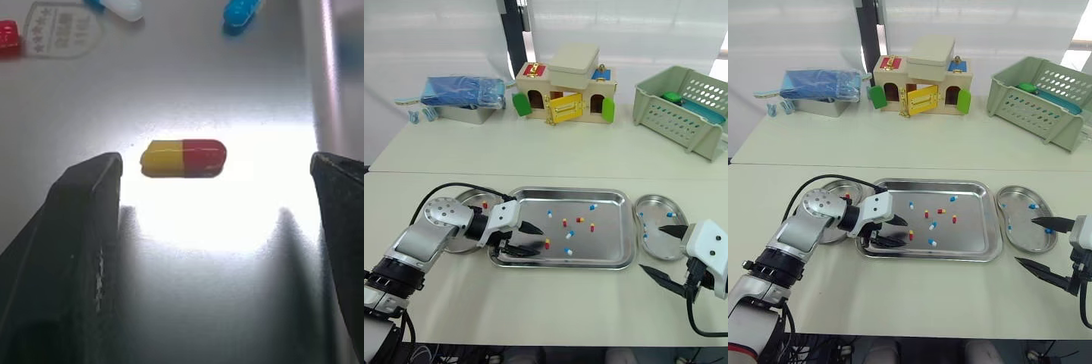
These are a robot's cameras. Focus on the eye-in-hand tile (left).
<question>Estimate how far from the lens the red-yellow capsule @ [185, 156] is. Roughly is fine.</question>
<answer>119 mm.</answer>
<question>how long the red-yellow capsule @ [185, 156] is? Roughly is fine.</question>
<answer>21 mm.</answer>
